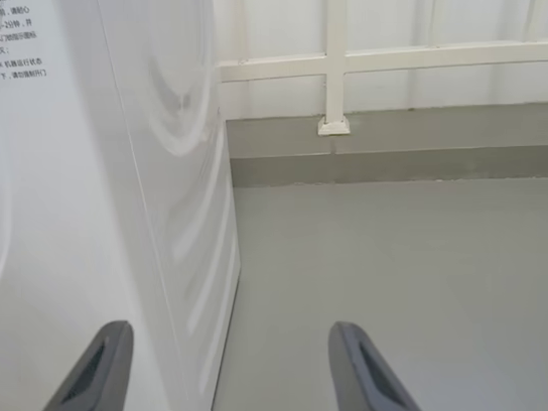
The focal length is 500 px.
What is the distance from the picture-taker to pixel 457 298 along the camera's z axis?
758mm

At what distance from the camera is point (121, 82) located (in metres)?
0.333

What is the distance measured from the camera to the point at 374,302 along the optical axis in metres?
0.760

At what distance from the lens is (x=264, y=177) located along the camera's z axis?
1086mm

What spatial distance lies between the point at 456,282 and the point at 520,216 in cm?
24.2

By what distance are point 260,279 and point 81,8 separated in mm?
601

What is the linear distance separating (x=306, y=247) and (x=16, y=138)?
65.4 cm

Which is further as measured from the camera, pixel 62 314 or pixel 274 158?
pixel 274 158

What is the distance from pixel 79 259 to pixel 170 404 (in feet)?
0.566

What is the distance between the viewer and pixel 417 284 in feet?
2.603

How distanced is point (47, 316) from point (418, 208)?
2.546 ft

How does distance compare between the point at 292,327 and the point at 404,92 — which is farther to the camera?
the point at 404,92

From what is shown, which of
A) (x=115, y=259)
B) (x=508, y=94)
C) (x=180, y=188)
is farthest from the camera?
(x=508, y=94)

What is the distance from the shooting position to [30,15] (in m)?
0.262

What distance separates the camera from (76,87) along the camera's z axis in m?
0.283

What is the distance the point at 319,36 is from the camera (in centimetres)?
104.6

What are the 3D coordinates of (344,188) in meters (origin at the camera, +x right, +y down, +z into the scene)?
(0.148, -0.033, 1.087)

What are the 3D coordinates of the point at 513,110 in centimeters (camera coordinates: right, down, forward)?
(53.4, -21.0, 119.3)

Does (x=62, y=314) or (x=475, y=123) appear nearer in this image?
(x=62, y=314)

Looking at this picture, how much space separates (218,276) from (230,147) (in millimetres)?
516

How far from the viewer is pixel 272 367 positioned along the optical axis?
25.82 inches

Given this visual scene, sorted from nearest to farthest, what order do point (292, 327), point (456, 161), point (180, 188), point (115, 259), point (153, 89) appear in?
1. point (115, 259)
2. point (153, 89)
3. point (180, 188)
4. point (292, 327)
5. point (456, 161)

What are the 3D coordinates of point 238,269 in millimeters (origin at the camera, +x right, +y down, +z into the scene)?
(-59, 107, 816)
